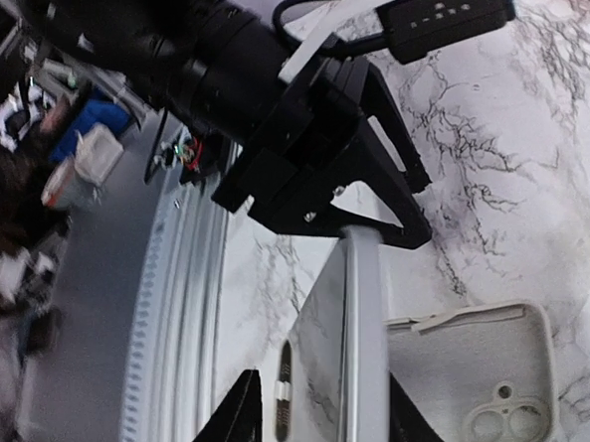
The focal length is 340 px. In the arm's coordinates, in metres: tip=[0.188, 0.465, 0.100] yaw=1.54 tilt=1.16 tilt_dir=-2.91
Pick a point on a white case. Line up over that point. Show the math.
White case: pixel (474, 368)
Going straight down, the gripper lands at: (400, 399)
Error right in the image ≈ 0.041 m
Error up in the image ≈ 0.009 m
Image right, in the arm's axes = (cos(yaw), sin(yaw)) = (cos(1.54), sin(1.54)) = (0.031, 1.000)
Image up, in the arm's axes = (-sin(yaw), cos(yaw)) = (-1.000, 0.031)
Move = error right × image right + error up × image up = 0.041 × (0.031, 1.000) + 0.009 × (-1.000, 0.031) = (-0.008, 0.041) m
Goal = tip + move = (0.188, 0.465) + (-0.008, 0.041) = (0.180, 0.506) m
Distance to move = √((-0.008)² + 0.041²) = 0.042 m
Lined up to begin with (within 0.02 m)? 0.042 ≥ 0.02, so no
